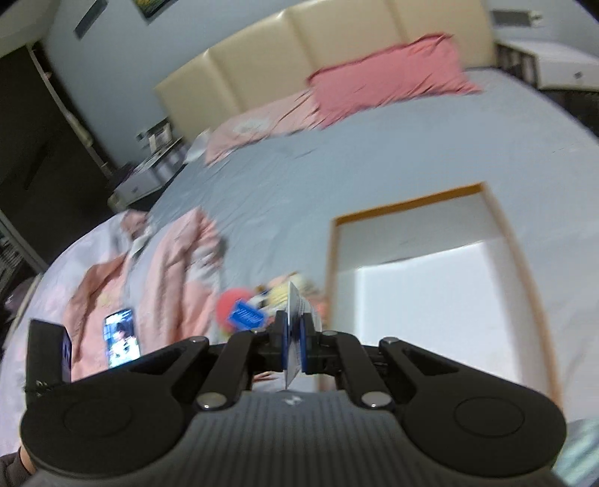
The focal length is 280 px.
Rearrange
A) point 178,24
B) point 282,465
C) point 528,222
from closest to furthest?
point 282,465
point 528,222
point 178,24

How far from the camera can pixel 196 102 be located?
1.36m

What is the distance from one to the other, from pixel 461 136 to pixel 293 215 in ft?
1.59

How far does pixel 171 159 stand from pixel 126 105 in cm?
58.3

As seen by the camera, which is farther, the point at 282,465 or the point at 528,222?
the point at 528,222

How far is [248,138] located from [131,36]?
3.601ft

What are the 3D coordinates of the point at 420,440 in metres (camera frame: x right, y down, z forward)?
(0.024, 0.037, 0.042)

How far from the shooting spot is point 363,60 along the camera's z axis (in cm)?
100.1

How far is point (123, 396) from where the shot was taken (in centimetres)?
4.9

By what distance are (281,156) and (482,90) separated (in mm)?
793

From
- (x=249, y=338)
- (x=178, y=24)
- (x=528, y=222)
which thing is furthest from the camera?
(x=178, y=24)

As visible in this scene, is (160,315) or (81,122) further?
(81,122)

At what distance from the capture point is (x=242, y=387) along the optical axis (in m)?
0.07

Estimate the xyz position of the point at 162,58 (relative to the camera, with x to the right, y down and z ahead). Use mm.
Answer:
(-771, -1109, 1221)

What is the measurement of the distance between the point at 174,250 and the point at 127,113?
1.64 meters

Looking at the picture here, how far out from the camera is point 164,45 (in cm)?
115.9

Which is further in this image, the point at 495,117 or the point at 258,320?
the point at 495,117

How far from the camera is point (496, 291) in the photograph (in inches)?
12.17

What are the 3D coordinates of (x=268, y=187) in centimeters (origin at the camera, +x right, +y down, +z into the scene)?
(-7.9, -18.6, 81.6)

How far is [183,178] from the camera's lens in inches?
52.51

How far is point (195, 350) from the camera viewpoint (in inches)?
3.04

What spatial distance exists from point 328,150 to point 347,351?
32.22 inches

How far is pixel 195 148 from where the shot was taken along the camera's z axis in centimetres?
145.3
